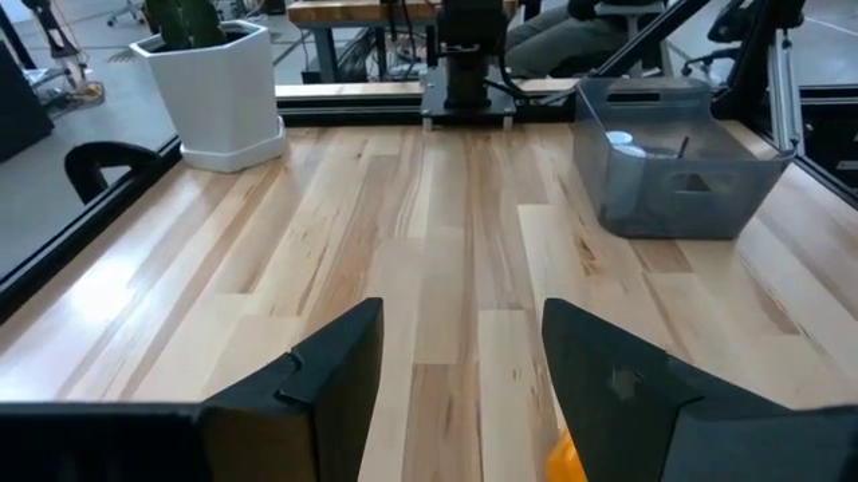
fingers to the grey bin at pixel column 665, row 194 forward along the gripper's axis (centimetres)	25.2
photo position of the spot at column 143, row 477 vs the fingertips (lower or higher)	lower
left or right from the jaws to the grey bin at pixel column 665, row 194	right
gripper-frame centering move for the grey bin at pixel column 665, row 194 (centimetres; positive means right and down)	(18.1, 2.7)
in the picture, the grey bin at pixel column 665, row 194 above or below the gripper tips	above
